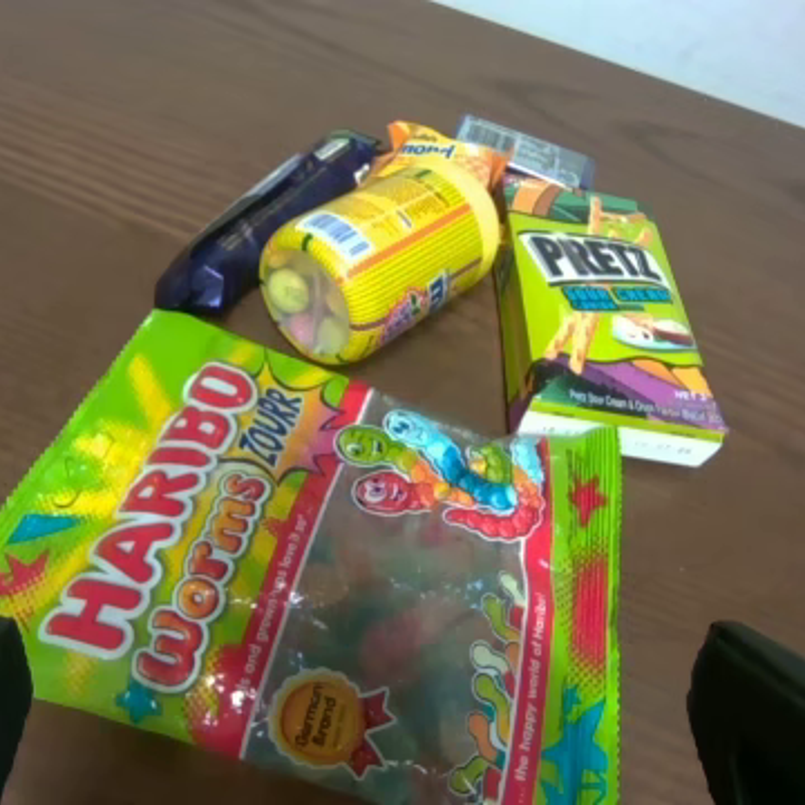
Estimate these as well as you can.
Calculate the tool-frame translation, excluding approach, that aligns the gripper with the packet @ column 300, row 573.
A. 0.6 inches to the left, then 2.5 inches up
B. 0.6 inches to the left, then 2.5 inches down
B
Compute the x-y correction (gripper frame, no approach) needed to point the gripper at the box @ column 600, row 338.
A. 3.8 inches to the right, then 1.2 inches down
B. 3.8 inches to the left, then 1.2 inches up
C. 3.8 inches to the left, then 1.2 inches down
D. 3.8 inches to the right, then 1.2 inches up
A
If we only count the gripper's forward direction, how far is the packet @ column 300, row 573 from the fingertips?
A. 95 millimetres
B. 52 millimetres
A
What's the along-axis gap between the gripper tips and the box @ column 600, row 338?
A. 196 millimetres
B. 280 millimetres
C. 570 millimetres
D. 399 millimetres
A
